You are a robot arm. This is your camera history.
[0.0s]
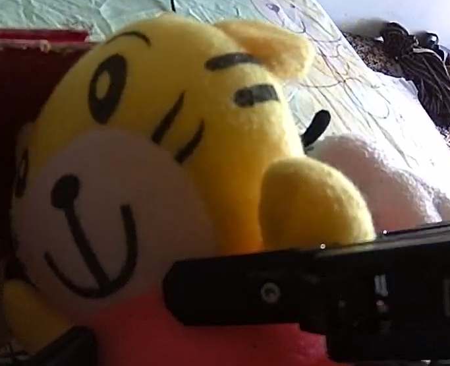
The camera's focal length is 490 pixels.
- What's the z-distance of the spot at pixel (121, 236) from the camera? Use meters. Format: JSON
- {"value_m": 0.138}
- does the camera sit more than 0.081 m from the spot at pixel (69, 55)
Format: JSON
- {"value": true}
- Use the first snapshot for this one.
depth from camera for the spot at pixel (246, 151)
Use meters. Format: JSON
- {"value_m": 0.134}
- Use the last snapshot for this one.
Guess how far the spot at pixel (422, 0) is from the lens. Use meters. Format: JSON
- {"value_m": 1.024}
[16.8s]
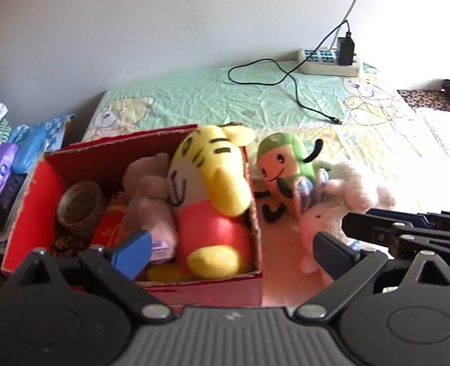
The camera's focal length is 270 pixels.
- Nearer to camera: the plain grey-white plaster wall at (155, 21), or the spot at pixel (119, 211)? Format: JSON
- {"value": "spot at pixel (119, 211)"}
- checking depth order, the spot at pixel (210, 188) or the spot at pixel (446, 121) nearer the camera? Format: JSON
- {"value": "spot at pixel (210, 188)"}
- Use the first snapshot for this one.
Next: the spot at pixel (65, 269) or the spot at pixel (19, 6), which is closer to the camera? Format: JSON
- {"value": "spot at pixel (65, 269)"}
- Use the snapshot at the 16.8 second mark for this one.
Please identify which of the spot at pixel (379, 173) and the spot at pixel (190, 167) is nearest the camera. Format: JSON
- {"value": "spot at pixel (190, 167)"}
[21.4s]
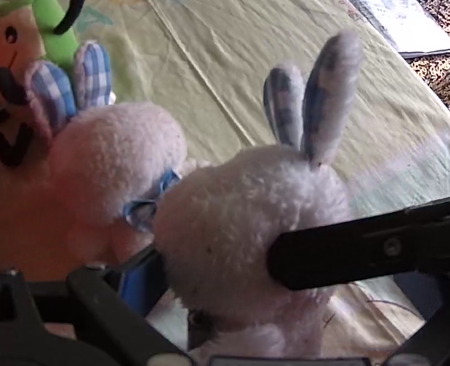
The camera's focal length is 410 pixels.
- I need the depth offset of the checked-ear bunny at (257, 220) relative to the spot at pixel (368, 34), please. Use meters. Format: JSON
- {"value_m": -0.294}
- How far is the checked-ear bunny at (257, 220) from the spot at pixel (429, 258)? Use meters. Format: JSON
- {"value_m": 0.050}
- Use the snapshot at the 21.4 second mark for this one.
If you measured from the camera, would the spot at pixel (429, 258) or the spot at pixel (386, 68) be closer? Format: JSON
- {"value": "spot at pixel (429, 258)"}
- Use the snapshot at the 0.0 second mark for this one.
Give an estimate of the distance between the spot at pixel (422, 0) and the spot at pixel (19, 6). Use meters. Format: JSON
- {"value_m": 0.941}
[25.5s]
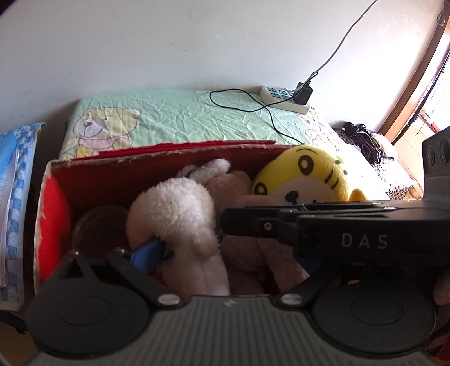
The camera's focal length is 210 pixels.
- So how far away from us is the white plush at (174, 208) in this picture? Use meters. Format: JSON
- {"value_m": 0.137}
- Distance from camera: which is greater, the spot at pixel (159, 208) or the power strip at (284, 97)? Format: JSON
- {"value": "power strip at (284, 97)"}
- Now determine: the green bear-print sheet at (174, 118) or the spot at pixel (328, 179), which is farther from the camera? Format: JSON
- {"value": "green bear-print sheet at (174, 118)"}
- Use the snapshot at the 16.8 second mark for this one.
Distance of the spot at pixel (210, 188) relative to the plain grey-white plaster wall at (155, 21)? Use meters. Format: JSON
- {"value_m": 0.535}
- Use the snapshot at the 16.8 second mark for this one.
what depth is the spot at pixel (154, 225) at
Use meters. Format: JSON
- {"value_m": 0.248}
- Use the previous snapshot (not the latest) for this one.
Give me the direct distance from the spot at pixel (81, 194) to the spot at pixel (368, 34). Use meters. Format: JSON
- {"value_m": 0.355}
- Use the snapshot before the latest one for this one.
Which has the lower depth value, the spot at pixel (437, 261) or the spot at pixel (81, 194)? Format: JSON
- {"value": "spot at pixel (437, 261)"}
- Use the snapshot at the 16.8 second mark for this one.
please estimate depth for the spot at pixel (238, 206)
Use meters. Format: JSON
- {"value_m": 0.234}
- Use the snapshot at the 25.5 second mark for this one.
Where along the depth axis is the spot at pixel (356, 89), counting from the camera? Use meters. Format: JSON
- {"value_m": 0.820}
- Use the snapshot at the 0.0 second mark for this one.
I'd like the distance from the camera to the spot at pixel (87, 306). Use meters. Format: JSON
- {"value_m": 0.140}
